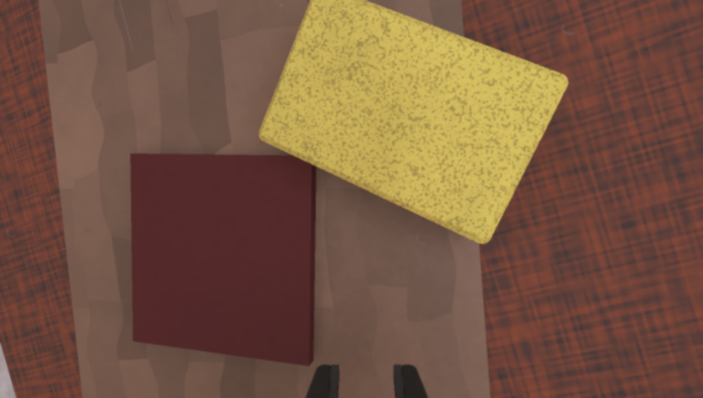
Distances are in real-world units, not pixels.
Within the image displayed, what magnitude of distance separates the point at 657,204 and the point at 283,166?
0.482ft

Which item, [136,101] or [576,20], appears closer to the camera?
[576,20]

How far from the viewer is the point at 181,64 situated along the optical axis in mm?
212

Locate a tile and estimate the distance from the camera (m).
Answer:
[225,254], 0.206 m

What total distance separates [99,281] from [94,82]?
4.01 inches

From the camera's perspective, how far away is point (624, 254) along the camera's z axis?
16.9cm

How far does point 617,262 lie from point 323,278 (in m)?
0.118

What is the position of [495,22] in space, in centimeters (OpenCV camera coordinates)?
(5.7, -6.9, 17.6)

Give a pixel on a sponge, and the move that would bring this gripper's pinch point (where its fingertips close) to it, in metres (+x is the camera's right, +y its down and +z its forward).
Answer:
[411,112], offset (0.015, -0.079, 0.015)

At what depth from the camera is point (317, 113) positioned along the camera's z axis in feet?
0.512

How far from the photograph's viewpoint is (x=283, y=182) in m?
0.196

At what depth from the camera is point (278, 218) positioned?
198 mm

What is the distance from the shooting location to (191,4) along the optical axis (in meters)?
0.209

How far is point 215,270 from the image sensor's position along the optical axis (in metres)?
0.208

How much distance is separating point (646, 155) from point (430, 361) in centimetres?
11.6

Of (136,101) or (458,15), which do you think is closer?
(458,15)

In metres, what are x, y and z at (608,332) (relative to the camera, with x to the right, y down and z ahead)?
(0.099, 0.051, 0.172)

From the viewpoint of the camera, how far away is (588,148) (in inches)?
6.71

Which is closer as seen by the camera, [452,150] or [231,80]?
[452,150]
